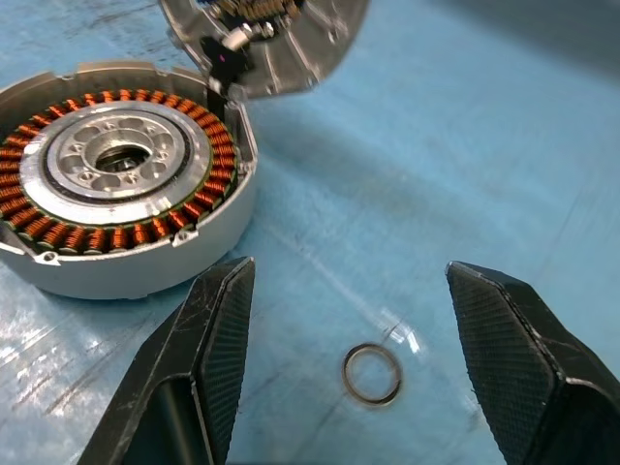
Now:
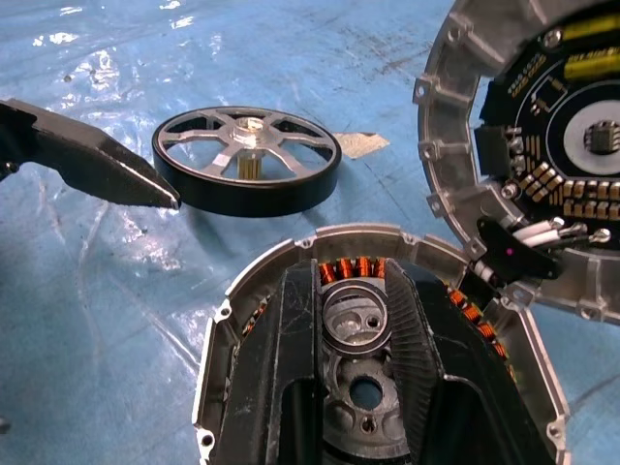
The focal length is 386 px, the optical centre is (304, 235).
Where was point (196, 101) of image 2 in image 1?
out of view
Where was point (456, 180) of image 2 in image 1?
moved
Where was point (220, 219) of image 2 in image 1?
out of view
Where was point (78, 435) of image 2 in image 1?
out of view
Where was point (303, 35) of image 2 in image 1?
out of view
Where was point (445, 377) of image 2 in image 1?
on the gripper
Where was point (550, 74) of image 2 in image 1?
out of view
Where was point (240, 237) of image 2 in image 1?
out of view
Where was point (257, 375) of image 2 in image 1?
on the gripper
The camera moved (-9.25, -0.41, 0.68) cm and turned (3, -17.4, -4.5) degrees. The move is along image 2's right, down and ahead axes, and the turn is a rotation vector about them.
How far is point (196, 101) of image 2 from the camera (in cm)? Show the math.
In image 1: out of view, so can't triangulate
Depth ≈ 24.6 cm
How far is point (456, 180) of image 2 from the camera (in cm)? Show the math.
In image 1: it moved, so can't triangulate
Depth ≈ 11.2 cm
